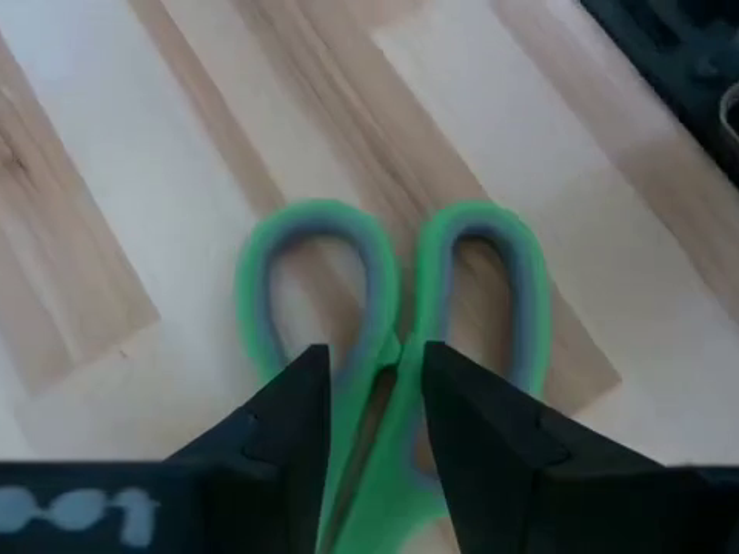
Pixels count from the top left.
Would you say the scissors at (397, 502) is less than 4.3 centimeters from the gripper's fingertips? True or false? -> true
